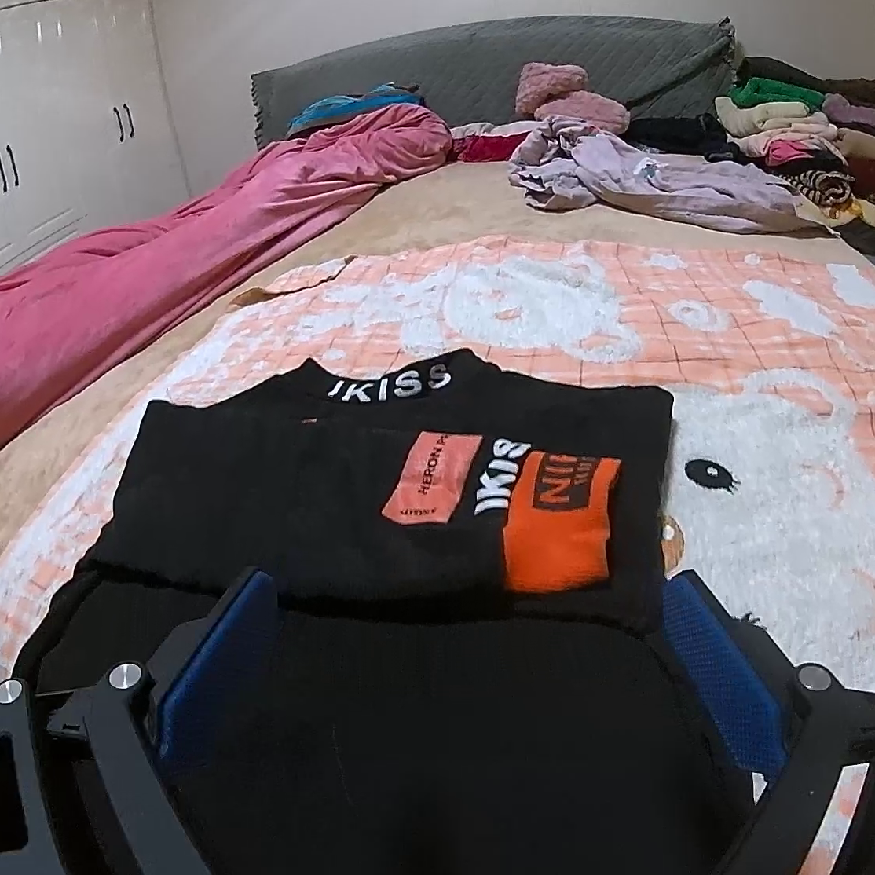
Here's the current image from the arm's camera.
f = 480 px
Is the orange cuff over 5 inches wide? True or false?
False.
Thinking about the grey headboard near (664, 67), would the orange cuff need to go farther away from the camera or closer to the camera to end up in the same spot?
Farther.
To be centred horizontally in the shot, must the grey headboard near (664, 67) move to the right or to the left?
Left.
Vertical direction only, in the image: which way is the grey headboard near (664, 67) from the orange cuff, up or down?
Up.
